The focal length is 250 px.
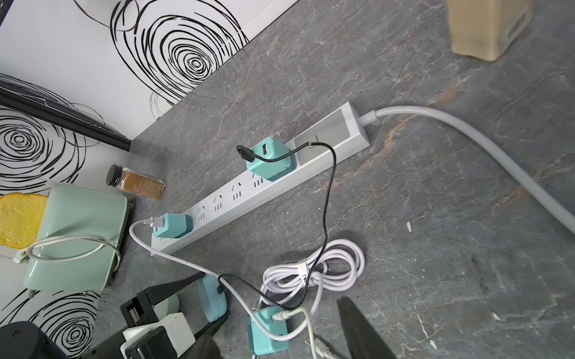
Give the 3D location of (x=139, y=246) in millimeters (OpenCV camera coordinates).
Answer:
(-323, 138, 525)

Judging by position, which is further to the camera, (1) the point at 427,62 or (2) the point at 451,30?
(1) the point at 427,62

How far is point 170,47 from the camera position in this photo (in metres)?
0.589

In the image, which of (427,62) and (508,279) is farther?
(427,62)

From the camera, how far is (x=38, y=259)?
0.500 meters

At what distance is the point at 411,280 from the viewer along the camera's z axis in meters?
0.230

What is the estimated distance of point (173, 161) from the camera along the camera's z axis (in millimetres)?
584

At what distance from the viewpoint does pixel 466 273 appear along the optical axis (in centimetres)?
21.1

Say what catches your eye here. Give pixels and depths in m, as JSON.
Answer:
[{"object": "teal charger", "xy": [279, 167], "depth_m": 0.302}, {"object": "power strip", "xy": [255, 197], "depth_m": 0.351}]

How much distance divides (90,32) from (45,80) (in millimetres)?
230

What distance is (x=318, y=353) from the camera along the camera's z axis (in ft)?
0.804

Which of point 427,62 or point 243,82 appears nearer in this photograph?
point 427,62

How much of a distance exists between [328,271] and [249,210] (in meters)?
0.156

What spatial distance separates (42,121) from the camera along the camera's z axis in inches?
25.84

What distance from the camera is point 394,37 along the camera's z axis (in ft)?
1.174

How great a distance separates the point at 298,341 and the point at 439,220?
7.24 inches

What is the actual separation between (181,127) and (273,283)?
0.488 metres

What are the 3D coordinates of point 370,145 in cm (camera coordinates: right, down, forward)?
(10.1, -3.9, 31.0)
